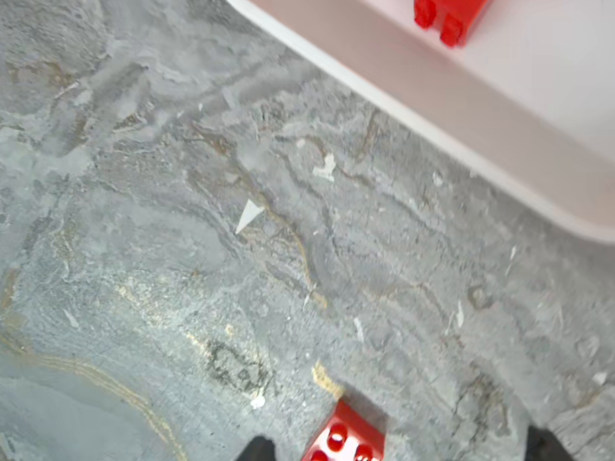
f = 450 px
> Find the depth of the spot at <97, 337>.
Approximately 0.282 meters.
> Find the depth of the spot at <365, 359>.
Approximately 0.248 meters.
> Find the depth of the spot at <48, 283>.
Approximately 0.288 meters.
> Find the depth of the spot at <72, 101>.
Approximately 0.283 meters.
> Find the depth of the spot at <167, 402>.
Approximately 0.274 meters.
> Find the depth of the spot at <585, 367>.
Approximately 0.221 meters.
